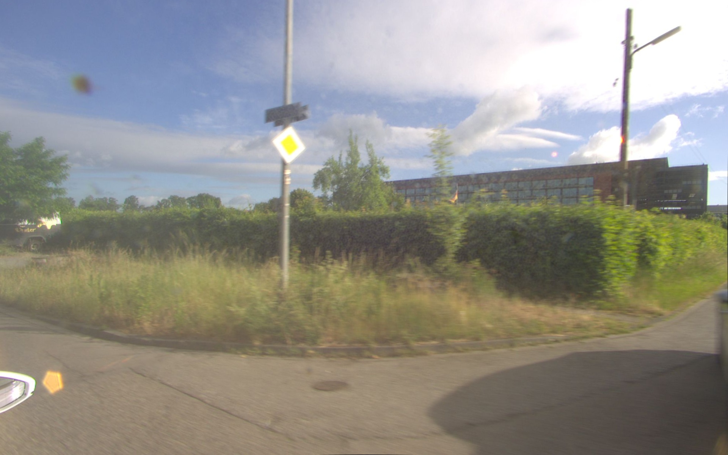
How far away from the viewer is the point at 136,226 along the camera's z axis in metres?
18.6

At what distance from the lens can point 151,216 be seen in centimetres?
1833

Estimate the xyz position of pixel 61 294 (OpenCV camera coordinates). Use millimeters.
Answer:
(-5395, 1033, 6621)

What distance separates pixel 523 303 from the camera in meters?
7.66

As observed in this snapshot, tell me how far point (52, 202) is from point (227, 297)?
18903mm

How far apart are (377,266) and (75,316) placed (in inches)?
270

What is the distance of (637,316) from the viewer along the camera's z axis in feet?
23.4

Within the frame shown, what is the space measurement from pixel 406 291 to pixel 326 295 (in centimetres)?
185

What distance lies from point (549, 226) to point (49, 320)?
987cm

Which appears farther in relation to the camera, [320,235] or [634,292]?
[320,235]

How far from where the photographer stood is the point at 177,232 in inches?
612

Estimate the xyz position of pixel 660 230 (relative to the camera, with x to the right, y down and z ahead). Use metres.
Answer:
(8.32, -0.10, 10.45)

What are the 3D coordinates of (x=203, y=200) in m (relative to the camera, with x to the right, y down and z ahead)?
(-10.51, -2.12, 24.32)

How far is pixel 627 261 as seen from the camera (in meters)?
8.32

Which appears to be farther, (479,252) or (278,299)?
(479,252)

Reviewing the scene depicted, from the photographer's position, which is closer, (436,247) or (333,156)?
(436,247)

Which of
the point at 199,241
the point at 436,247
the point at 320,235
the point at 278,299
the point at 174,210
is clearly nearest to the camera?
the point at 278,299

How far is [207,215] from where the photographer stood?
51.5ft

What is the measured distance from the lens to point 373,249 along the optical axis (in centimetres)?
1095

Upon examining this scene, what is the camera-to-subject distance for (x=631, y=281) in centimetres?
875

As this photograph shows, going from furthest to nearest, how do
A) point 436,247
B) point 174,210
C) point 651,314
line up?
1. point 174,210
2. point 436,247
3. point 651,314

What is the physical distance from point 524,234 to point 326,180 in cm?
1027

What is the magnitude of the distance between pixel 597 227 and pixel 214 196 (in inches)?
899
